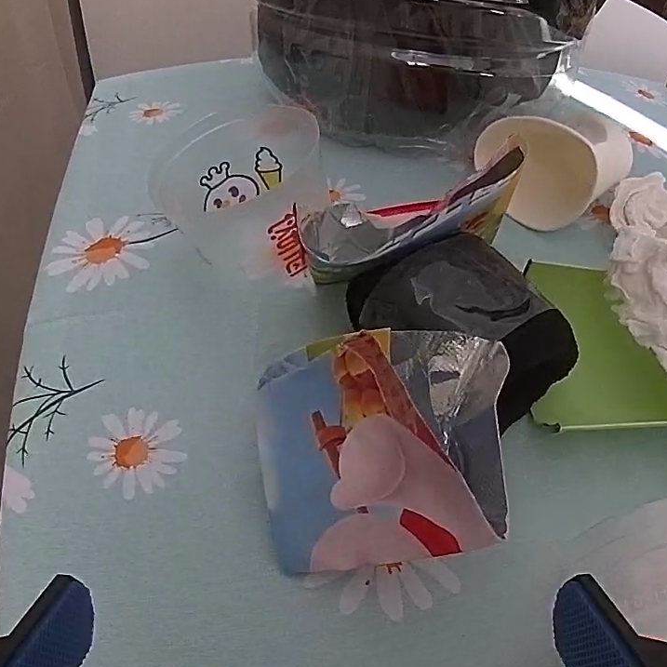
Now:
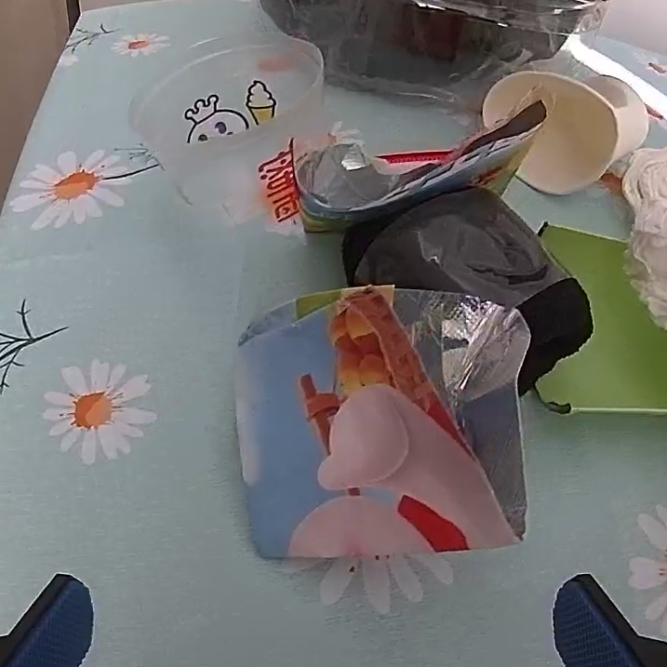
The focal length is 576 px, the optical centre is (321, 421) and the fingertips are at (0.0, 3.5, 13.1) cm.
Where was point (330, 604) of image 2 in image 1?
[348, 613]
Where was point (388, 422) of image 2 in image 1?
[387, 446]
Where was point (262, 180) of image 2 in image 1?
[272, 240]
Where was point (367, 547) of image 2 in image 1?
[376, 557]
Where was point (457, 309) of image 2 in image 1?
[447, 345]
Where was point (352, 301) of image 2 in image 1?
[349, 344]
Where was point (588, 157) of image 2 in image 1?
[577, 191]
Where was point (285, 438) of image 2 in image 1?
[301, 467]
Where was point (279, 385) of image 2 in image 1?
[294, 421]
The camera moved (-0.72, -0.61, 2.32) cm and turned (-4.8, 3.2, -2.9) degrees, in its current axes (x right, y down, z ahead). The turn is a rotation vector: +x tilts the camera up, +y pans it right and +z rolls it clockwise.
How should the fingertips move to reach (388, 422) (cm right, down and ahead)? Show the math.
Same point in image 1: (387, 446)
Lens distortion: small
With the camera's turn undone = (387, 446) rotated by (4.8, -3.2, 2.9) degrees = (354, 400)
Parallax in x = 354 - 388 = -34 px
Pixels from centre = 354 - 321 = 33 px
Depth = (focal length · move right - pixels from centre · move ahead) / parallax = (576 · (-0.72) - 33 · 2.32) / (-34) = (-414.72 - 76.56) / (-34) = -491.28 / (-34) = 14.4 cm
Right of the camera = (x - centre x) · depth / focal length = (388 - 321) · 14.4 / 576 = 1.7 cm
Down from the camera = (y - centre y) · depth / focal length = (422 - 421) · 14.4 / 576 = 0.0 cm
From the fingertips = (right, down, depth) - fingertips = (1.7, 0.0, 14.4) - (0.0, 3.5, 13.1) = (1.7, -3.5, 1.3) cm
If I closed now, would that point be between the fingertips? no
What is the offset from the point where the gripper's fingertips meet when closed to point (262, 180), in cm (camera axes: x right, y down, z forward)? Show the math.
Same point in image 1: (272, 240)
Lens distortion: too large to triangulate
Estimated depth ≈ 20.1 cm
Right of the camera ≈ -2.2 cm
Down from the camera ≈ -9.0 cm
From the fingertips = (right, down, depth) - fingertips = (-2.2, -9.0, 20.1) - (0.0, 3.5, 13.1) = (-2.2, -12.5, 7.0) cm
If I closed now, would that point be between the fingertips? no
